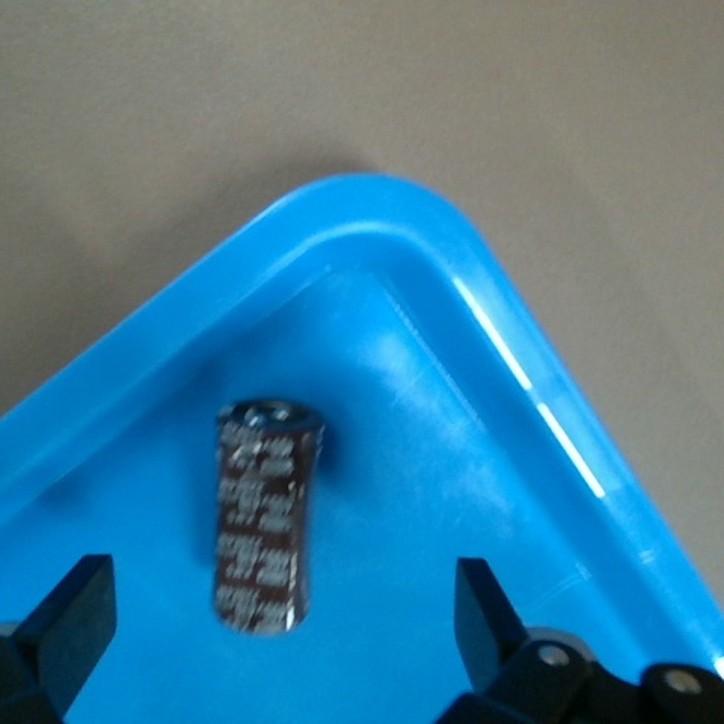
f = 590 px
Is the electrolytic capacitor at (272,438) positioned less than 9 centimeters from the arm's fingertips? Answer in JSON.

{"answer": true}

